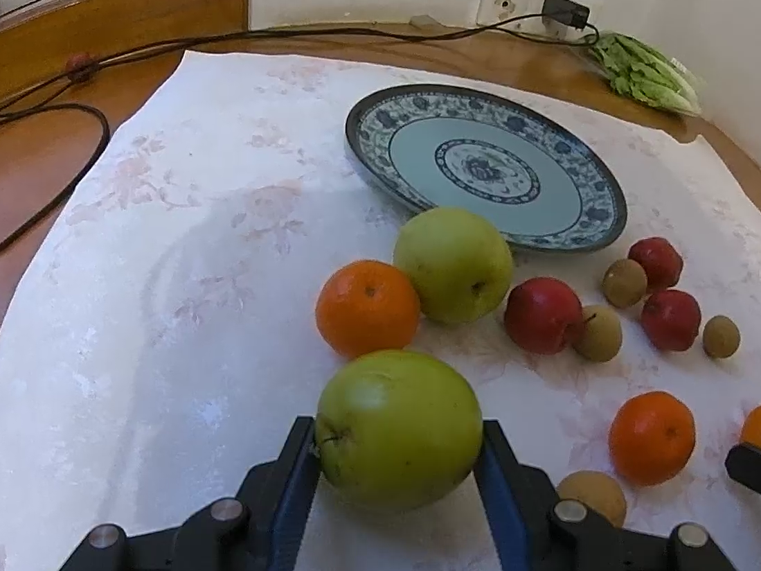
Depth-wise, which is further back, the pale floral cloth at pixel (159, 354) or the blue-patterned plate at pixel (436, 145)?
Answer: blue-patterned plate
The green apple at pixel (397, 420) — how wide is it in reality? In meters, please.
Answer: 0.040
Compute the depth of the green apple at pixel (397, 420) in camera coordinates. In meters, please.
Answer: 0.092
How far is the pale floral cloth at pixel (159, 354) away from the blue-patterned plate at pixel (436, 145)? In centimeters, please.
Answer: 19.7
